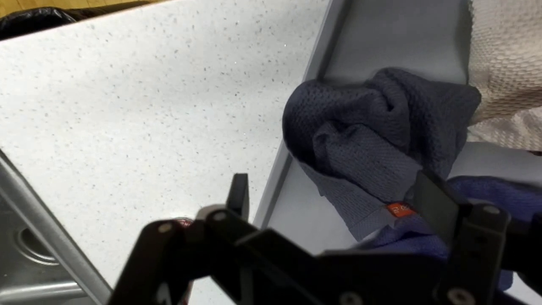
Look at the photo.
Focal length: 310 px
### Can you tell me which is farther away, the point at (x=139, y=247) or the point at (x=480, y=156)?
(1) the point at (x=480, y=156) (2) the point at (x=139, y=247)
1

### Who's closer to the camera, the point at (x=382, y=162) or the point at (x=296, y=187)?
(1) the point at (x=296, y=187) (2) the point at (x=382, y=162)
2

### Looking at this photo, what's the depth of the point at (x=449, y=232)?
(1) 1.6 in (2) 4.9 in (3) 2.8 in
2

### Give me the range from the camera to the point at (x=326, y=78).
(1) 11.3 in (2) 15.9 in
1

